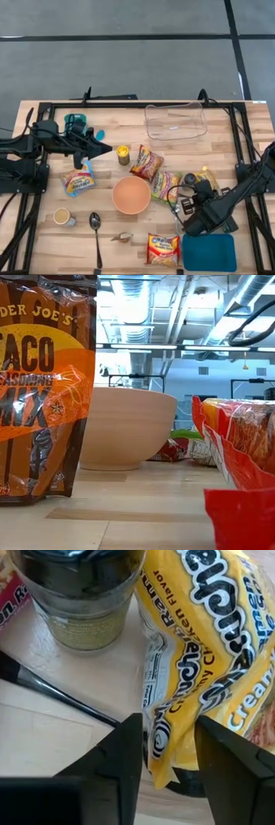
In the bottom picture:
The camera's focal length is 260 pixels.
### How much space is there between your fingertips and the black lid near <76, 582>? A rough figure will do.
65 mm.

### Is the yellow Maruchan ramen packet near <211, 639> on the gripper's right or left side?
Right.

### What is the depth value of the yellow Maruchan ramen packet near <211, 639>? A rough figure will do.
105 mm.

